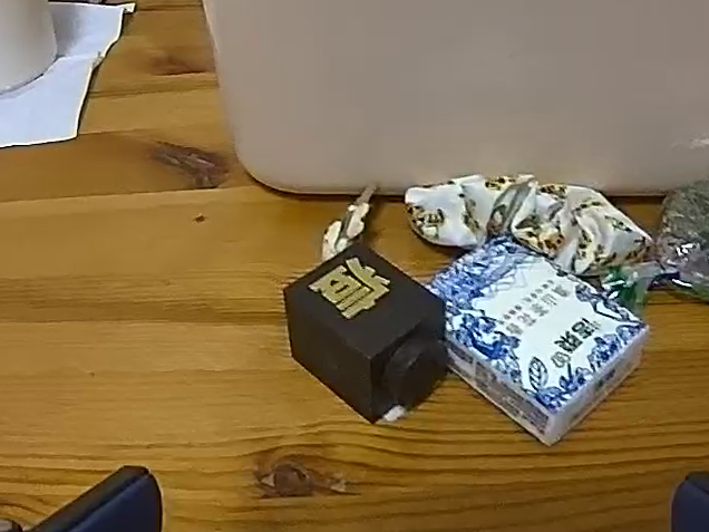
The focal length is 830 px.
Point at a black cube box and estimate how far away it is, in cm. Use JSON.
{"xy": [365, 327], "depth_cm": 23.9}
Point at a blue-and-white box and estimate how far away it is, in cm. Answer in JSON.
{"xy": [535, 337], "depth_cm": 24.9}
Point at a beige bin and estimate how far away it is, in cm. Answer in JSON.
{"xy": [563, 42], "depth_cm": 26.6}
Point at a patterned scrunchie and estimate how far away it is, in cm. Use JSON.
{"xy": [524, 220], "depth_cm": 27.4}
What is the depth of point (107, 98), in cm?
38.4
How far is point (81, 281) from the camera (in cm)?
29.3
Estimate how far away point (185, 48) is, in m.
0.419
